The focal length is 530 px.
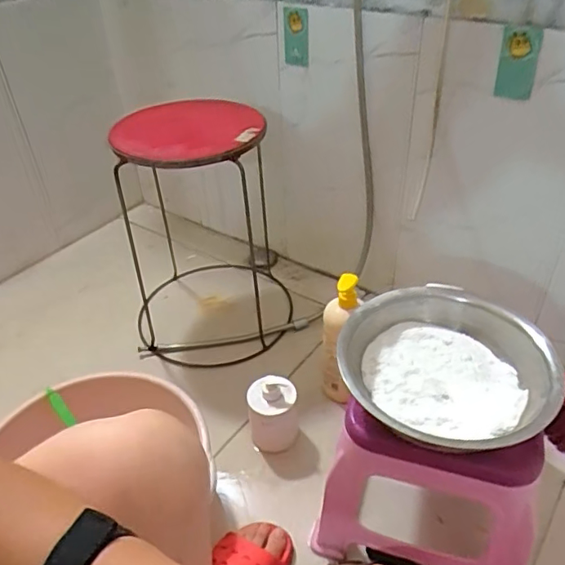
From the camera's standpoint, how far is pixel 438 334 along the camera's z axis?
2.375 feet

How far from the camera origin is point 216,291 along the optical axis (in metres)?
1.261

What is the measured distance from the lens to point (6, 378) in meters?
1.134

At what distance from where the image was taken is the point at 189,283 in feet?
4.218

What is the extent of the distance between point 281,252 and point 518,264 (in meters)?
0.594

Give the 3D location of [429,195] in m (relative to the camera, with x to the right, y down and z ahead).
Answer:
(0.274, -0.163, 0.991)

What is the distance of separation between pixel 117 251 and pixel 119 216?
104 mm

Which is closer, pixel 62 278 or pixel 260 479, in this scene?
pixel 260 479

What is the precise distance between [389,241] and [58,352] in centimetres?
75.7

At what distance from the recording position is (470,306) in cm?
71.0

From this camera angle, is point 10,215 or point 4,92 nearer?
point 4,92

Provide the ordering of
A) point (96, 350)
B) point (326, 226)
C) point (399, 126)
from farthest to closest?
1. point (326, 226)
2. point (96, 350)
3. point (399, 126)

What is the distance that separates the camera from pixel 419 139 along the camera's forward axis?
0.965 m

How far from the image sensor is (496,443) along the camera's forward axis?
0.542m

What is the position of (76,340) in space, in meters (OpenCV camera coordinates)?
(-0.464, 0.131, 1.192)

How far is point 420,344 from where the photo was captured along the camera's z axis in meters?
0.718

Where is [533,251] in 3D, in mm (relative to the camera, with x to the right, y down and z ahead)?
(454, -55, 956)

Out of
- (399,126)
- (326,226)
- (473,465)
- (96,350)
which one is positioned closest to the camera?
(473,465)

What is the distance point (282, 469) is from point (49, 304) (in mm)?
740

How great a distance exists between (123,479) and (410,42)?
0.842 m

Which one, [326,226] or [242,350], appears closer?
[242,350]

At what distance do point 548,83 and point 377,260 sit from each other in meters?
0.452

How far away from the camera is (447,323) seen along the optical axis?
724 mm
